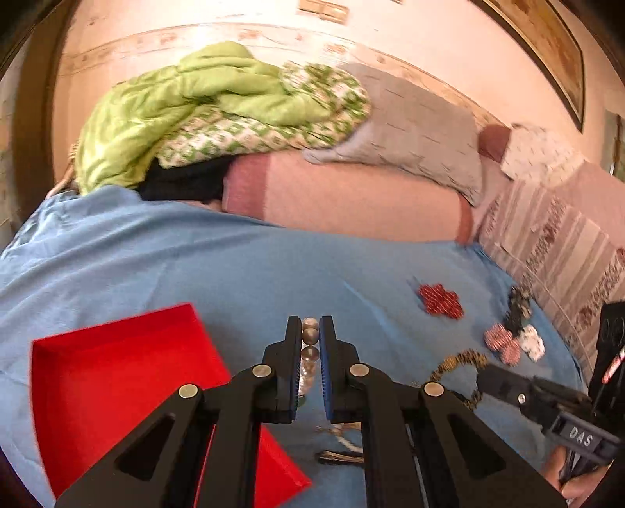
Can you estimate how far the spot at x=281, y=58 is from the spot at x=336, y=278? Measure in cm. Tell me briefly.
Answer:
It comes to 72.3 cm.
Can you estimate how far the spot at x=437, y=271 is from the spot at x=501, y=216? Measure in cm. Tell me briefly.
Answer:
It comes to 39.7 cm.
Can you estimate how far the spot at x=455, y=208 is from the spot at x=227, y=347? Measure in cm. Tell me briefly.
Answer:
It comes to 77.5 cm.
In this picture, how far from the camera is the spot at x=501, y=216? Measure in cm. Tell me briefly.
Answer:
The camera is 62.4 cm from the spot at x=501, y=216.
